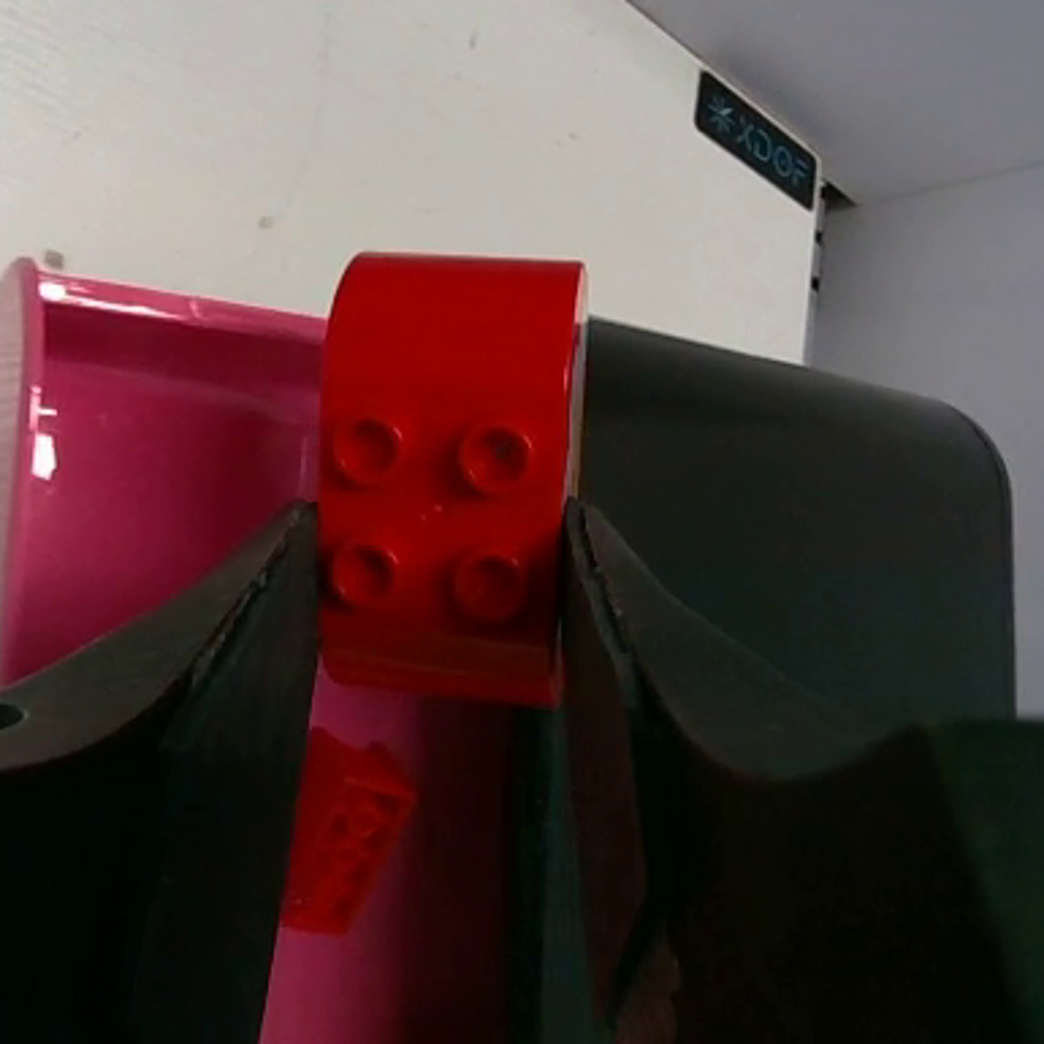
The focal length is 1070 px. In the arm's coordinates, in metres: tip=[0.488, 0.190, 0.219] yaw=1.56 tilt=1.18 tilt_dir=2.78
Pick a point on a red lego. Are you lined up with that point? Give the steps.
Red lego: pixel (451, 353)
Where the gripper would land if lowered straight down: (441, 526)
Error right in the image ≈ -0.007 m
Error up in the image ≈ 0.022 m
Image right, in the arm's axes = (cos(yaw), sin(yaw)) = (cos(1.56), sin(1.56)) = (0.011, 1.000)
Image up, in the arm's axes = (-sin(yaw), cos(yaw)) = (-1.000, 0.011)
Move = error right * image right + error up * image up = -0.007 * (0.011, 1.000) + 0.022 * (-1.000, 0.011) = (-0.022, -0.007) m
Goal = tip + move = (0.488, 0.190) + (-0.022, -0.007) = (0.466, 0.183) m
Distance to move = sqrt((-0.022)^2 + (-0.007)^2) = 0.023 m
Lined up (within 0.02 m)? 0.023 >= 0.02, so no
